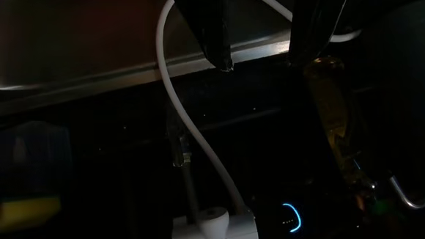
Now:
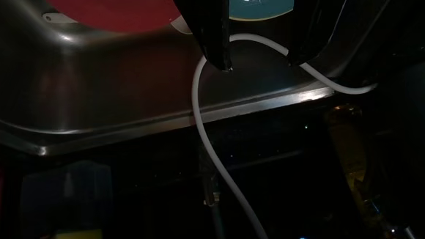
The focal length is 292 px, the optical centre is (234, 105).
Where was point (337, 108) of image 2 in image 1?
[317, 60]
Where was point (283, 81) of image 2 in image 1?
[259, 29]
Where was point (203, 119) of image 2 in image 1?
[170, 73]
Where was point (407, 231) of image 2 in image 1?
[392, 180]
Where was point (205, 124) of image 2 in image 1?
[172, 78]
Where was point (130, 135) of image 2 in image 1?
[86, 92]
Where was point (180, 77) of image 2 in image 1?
[143, 25]
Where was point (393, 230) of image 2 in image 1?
[373, 186]
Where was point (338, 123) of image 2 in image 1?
[319, 77]
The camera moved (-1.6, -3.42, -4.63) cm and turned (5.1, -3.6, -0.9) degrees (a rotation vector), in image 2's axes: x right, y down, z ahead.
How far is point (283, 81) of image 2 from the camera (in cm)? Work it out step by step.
In image 1: (259, 29)
Lens distortion: small
Corrected for the turn = (259, 29) rotated by (-5.1, 3.6, 0.9) degrees = (278, 56)
Shift in y = 56 - 81 = -25 px
Pixels from centre = 56 - 105 = -49 px
Depth = (focal length * move down - pixels from centre * move ahead) / shift = (292 * (-3.42) - (-49) * (-4.63)) / (-25) = (-998.64 - 226.87) / (-25) = -1225.51 / (-25) = 49.0 cm
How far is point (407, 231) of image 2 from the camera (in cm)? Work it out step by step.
In image 1: (392, 180)
Lens distortion: small
Corrected for the turn = (392, 180) rotated by (-5.1, 3.6, 0.9) degrees = (420, 215)
Shift in y = 215 - 231 = -16 px
Pixels from centre = 215 - 105 = 110 px
Depth = (focal length * move down - pixels from centre * move ahead) / shift = (292 * (-3.42) - 110 * (-4.63)) / (-16) = (-998.64 - (-509.3)) / (-16) = -489.34 / (-16) = 30.6 cm
